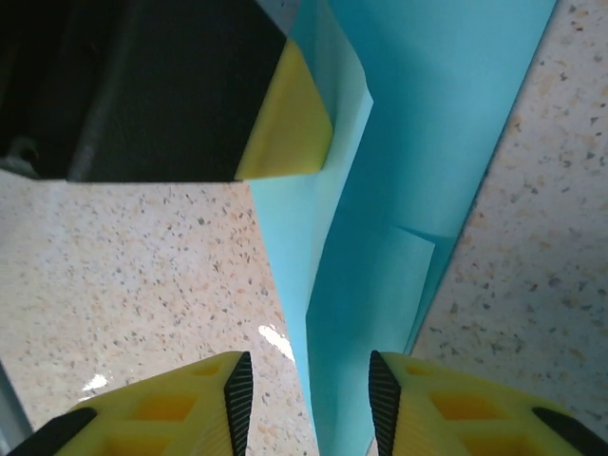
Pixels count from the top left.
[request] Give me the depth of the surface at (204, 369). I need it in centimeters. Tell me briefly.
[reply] The camera is 7.9 cm from the surface at (204, 369).
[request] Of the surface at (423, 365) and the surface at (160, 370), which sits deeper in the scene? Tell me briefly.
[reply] My answer is the surface at (160, 370).
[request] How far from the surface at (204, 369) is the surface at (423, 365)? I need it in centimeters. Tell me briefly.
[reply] roughly 4.7 cm
